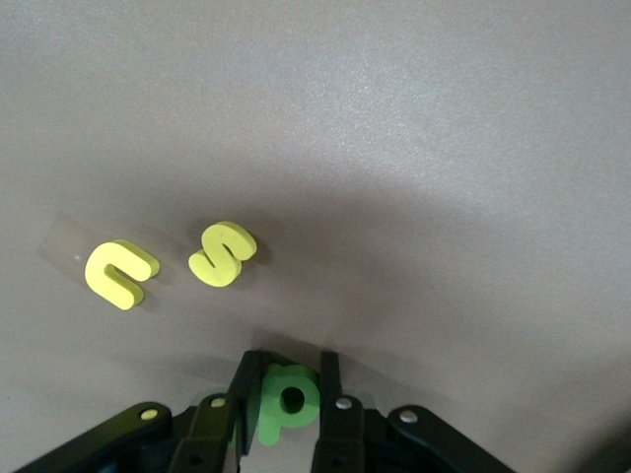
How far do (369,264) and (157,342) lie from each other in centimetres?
9.6

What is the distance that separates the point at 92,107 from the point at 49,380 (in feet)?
0.40

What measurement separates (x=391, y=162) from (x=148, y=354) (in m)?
0.13

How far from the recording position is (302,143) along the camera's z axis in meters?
0.14

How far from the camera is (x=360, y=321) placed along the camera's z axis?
154 mm

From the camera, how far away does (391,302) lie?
0.15 meters

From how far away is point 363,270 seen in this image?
0.493 ft

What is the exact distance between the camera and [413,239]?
0.481 feet

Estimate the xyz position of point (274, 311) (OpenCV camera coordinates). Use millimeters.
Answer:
(-18, 30, 156)

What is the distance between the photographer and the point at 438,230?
14.5cm

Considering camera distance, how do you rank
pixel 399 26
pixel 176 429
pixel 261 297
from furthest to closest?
pixel 261 297 > pixel 399 26 > pixel 176 429

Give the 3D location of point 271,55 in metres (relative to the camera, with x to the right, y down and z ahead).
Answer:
(-0.017, -0.067, 0.139)

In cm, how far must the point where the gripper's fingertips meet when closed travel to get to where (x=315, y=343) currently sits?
2.0

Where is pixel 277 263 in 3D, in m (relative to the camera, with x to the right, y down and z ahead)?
(-0.016, 0.010, 0.153)

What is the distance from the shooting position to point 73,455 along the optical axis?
9.4 cm

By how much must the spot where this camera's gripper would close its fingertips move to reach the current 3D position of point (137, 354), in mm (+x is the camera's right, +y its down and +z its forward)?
(-67, -9, 1)

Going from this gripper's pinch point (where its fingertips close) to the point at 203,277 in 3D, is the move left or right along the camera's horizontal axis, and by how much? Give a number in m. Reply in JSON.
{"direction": "left", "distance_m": 0.033}

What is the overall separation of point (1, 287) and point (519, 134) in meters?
0.22

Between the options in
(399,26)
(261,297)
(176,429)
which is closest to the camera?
(176,429)

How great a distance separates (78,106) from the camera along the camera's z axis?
0.487ft

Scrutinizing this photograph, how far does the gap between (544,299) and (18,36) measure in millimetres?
227

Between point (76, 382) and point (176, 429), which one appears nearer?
point (176, 429)

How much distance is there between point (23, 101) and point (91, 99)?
28 mm

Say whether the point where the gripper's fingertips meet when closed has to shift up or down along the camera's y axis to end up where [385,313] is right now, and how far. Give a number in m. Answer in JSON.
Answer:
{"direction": "up", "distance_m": 0.029}

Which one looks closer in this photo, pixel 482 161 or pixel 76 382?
pixel 482 161

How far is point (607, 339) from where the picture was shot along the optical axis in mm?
147

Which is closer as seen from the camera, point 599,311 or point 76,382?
point 599,311
